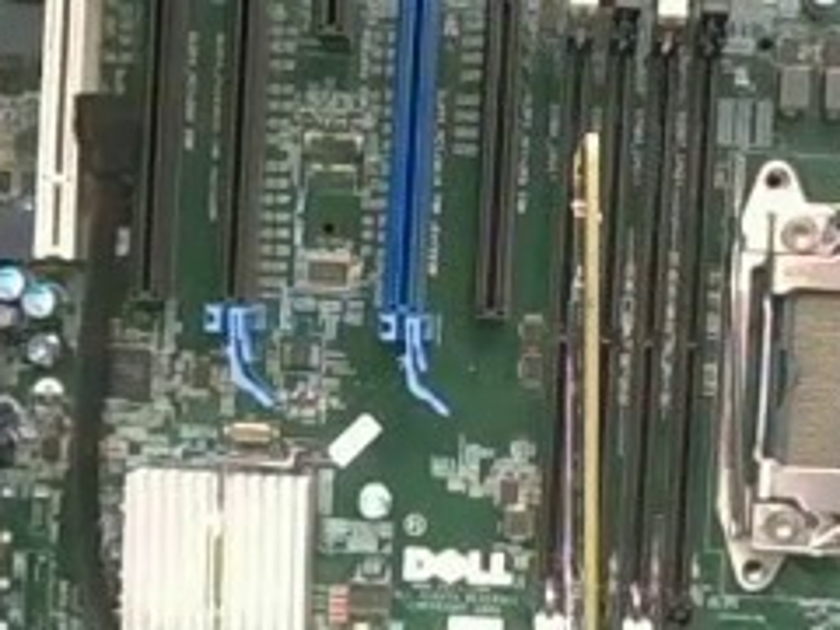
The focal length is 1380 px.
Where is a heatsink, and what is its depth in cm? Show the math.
Pixel: (218, 544)
Endpoints: (125, 556), (311, 562)
Apparent span = √((311 − 125)² + (562 − 556)²) = 186 px
Real span ≈ 4.5 cm
Depth = focal length × real span / apparent span = 1380 × 4.5 / 186 = 33.4 cm
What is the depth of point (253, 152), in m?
0.331
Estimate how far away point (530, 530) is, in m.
0.336
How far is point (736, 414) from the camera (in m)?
0.333
